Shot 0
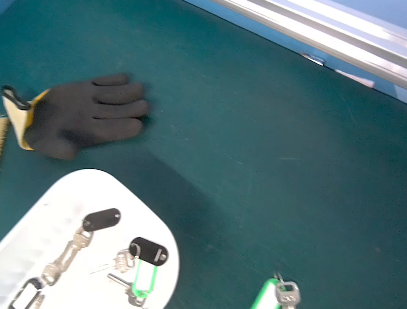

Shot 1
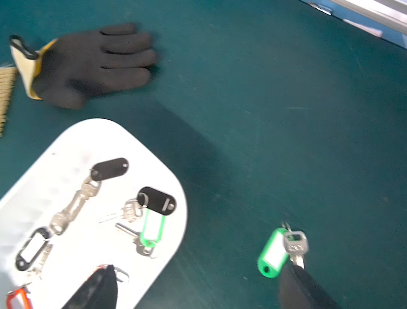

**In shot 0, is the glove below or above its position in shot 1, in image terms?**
below

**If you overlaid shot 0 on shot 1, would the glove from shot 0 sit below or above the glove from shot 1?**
below

